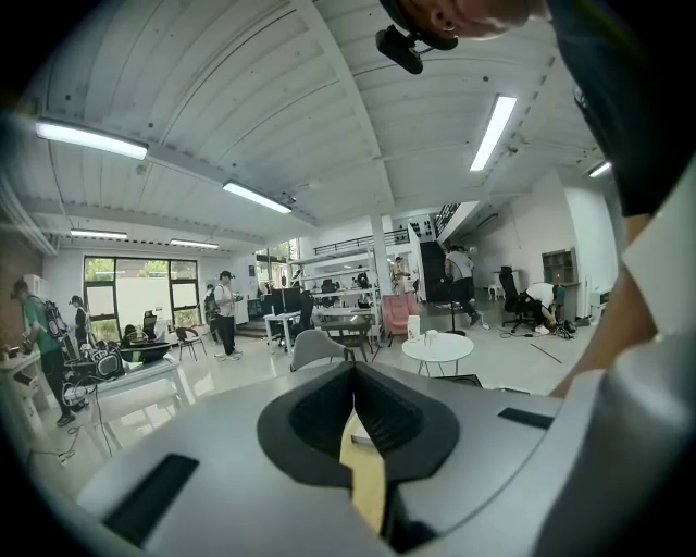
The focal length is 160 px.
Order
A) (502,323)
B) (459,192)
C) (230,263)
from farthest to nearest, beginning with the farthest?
(230,263), (459,192), (502,323)

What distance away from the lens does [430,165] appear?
85.73 inches

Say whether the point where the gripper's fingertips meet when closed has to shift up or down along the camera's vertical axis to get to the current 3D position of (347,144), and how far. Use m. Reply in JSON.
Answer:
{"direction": "up", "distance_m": 1.757}

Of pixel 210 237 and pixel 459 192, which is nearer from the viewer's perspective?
pixel 459 192

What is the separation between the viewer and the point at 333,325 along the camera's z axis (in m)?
2.16

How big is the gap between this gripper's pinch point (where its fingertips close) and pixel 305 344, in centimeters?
138.7

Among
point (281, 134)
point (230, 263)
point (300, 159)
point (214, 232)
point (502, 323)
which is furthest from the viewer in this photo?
point (230, 263)

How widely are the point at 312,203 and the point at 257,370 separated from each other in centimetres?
324.8

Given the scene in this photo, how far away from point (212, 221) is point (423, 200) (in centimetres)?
461.1

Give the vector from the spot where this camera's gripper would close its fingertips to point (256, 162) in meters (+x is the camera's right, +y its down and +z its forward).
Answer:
(-1.277, -1.616, 1.617)

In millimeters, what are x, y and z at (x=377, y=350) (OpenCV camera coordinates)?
(447, 1218, 2701)

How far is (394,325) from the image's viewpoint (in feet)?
10.09

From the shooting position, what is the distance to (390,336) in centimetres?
314.0

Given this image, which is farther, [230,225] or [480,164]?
[230,225]

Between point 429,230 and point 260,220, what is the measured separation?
5.11 metres

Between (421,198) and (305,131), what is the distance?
2610 mm

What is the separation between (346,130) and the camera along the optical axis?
4.871 feet

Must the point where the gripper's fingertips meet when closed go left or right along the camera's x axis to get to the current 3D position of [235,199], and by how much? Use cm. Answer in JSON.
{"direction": "left", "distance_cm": 209.1}

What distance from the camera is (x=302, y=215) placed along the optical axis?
3.46m

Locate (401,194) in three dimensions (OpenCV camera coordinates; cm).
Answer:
(101.9, -176.9, 307.5)

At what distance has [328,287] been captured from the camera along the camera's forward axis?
4.56 m

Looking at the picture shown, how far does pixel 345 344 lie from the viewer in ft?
7.63

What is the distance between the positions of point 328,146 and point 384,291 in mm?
2804

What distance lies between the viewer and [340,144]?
1696 millimetres

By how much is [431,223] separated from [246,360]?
6.41m

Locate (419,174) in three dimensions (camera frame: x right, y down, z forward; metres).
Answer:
(1.149, -1.815, 2.425)

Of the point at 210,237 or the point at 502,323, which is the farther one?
the point at 210,237
